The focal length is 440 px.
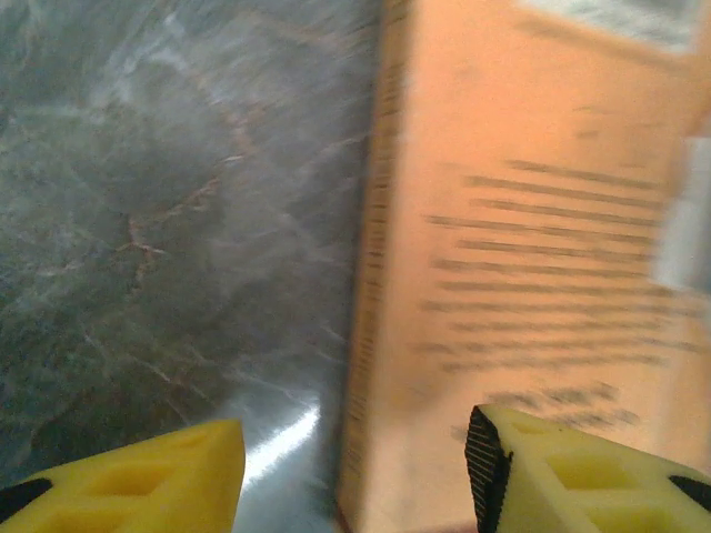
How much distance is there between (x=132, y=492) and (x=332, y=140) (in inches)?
3.20

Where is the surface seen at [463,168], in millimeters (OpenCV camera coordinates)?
(26, -22, 98)

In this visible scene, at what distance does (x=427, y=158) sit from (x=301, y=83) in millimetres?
34

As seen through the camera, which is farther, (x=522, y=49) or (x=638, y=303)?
(x=638, y=303)

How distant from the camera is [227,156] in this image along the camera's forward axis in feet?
0.315

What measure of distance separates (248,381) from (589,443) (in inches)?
2.85

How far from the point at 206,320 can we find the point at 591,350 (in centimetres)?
10.1

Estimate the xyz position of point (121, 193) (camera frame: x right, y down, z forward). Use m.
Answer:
(-0.047, -0.015, 0.089)

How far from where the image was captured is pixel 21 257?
0.275ft

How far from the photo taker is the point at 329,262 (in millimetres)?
109

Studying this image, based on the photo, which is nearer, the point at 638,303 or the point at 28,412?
the point at 28,412

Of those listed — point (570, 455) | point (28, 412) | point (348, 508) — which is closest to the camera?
point (570, 455)

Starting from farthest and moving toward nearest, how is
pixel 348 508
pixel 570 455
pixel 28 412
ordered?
pixel 348 508 > pixel 28 412 > pixel 570 455

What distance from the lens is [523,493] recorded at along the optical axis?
6.3cm

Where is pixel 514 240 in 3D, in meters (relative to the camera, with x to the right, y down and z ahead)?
(0.040, -0.007, 0.105)

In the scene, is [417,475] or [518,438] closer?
[518,438]

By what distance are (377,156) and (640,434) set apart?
0.113m

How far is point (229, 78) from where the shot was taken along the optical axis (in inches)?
3.70

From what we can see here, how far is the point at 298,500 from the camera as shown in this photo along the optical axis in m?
0.115

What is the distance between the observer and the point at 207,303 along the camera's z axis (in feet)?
0.325

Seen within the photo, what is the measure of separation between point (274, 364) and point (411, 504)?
4.8 cm

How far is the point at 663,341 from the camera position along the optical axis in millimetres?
127

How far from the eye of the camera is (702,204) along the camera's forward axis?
123mm
